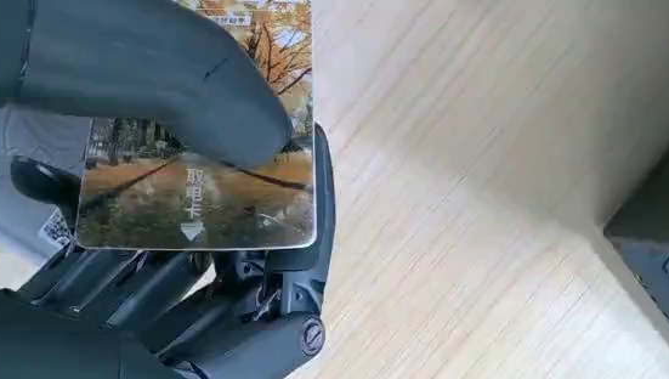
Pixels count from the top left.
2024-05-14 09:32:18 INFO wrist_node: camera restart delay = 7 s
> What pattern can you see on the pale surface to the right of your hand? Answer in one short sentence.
It has a light wood-grain pattern of fine streaks.
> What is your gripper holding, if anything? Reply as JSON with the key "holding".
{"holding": "a card with a picture of autumn trees"}
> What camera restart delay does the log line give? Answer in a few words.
7 s
> Could you figure out which of the surface at (356, 315) and the card at (193, 199) is farther away?
The farther one is the surface at (356, 315).
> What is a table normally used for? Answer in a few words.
Putting things on
